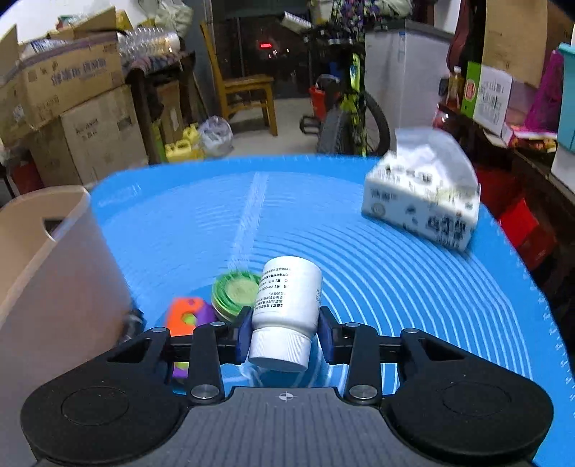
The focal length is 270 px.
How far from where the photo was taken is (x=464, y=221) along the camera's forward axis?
0.758 ft

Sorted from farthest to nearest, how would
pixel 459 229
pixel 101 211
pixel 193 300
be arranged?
pixel 101 211 → pixel 459 229 → pixel 193 300

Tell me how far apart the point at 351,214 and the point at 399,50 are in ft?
3.821

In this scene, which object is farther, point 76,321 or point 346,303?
point 346,303

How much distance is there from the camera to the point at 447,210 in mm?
239

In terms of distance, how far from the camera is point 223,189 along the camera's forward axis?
37.3cm

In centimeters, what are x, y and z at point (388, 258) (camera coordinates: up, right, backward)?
(-0.6, 10.1, -25.7)

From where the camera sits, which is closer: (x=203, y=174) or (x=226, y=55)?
(x=203, y=174)

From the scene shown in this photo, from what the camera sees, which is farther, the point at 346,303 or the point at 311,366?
the point at 346,303

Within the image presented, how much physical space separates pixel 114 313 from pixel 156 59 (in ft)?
3.921

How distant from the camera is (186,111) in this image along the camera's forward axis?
1451 millimetres

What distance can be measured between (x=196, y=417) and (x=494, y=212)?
104.8 centimetres

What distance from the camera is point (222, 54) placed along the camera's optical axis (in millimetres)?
2045

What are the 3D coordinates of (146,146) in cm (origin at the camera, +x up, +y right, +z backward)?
(47.4, -62.4, -100.8)

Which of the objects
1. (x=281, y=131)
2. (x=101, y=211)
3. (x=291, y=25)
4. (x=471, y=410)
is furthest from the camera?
(x=281, y=131)

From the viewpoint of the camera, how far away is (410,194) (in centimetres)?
25.7

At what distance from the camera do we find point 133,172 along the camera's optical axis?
0.457 m

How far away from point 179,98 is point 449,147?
1566 millimetres

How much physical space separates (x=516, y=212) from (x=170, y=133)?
1567mm

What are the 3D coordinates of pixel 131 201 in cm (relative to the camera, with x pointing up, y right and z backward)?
(8.2, -24.9, -37.2)

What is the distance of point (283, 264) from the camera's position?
0.138 m

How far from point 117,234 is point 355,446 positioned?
37.1 cm

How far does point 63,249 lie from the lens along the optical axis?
127 millimetres
